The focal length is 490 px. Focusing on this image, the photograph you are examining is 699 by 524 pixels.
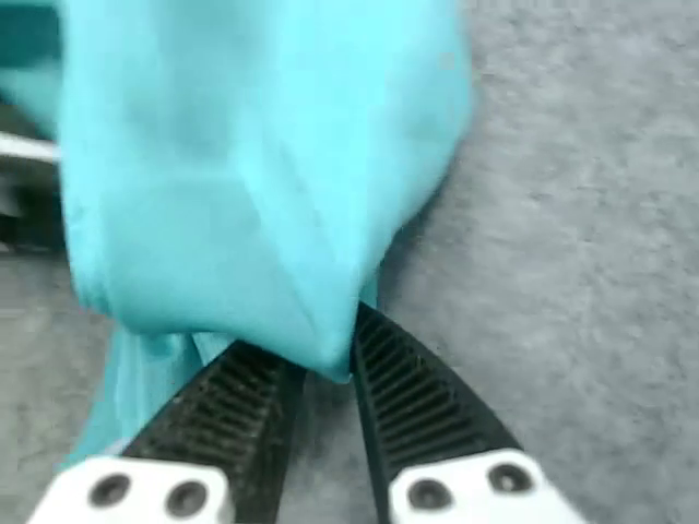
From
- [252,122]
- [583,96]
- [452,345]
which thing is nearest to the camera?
[252,122]

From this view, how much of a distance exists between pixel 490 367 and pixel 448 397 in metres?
0.066

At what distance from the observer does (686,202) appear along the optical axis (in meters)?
0.171

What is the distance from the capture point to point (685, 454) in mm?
152

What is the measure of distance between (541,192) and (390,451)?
117 millimetres

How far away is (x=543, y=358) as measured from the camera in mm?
158

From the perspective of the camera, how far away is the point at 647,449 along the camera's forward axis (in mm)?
153

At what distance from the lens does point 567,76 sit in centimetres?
18.2

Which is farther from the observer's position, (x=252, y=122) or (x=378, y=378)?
(x=252, y=122)

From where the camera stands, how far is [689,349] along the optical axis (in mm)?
160

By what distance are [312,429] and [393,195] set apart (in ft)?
0.247

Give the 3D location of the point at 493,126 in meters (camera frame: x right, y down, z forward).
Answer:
(0.054, -0.046, 0.177)

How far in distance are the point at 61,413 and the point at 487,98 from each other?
6.93 inches

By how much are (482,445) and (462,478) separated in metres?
0.011

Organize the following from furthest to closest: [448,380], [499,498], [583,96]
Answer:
[583,96] > [448,380] > [499,498]

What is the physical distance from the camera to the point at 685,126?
0.584 ft

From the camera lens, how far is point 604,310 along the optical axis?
0.162 metres

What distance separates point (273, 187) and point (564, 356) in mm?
106

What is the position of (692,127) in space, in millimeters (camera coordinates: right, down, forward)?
(126, -46, 178)

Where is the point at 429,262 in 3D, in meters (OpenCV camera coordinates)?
(0.029, 0.003, 0.165)

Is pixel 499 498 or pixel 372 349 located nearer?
pixel 499 498

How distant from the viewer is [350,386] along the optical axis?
0.156 metres

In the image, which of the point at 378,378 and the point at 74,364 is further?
the point at 74,364
